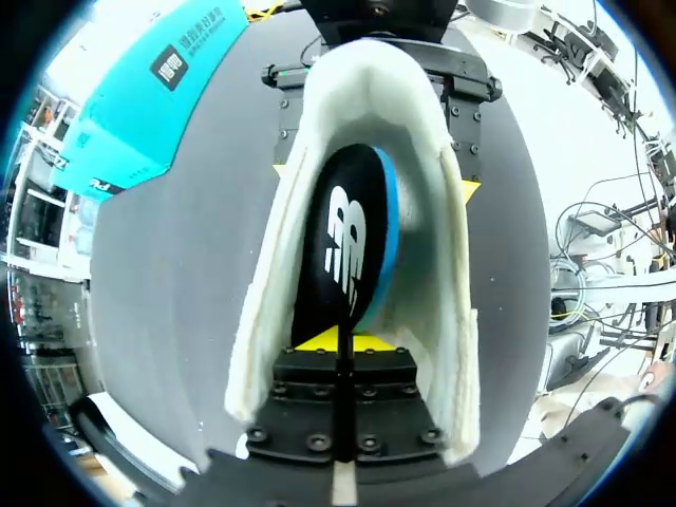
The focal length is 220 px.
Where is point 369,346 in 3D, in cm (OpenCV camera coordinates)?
(1.2, 4.2, 9.0)

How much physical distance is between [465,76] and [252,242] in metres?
0.19

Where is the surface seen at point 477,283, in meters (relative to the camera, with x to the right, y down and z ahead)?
(0.103, 0.026, 0.146)

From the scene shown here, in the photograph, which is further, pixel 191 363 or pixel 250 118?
pixel 250 118

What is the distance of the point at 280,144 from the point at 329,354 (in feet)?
0.39

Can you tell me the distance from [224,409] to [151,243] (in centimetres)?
19.8

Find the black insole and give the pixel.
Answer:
(343,237)

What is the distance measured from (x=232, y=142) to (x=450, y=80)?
0.20 m

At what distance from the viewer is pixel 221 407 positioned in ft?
0.50

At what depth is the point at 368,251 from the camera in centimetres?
10.1

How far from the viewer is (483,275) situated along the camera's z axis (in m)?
0.15

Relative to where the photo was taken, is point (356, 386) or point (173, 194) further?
point (173, 194)

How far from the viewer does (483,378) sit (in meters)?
0.13

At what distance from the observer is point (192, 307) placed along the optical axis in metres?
0.17

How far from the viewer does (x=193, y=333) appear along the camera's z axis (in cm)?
16.6

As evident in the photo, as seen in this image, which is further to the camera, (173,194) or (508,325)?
(173,194)

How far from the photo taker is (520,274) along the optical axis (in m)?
0.14

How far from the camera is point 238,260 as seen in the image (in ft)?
0.56
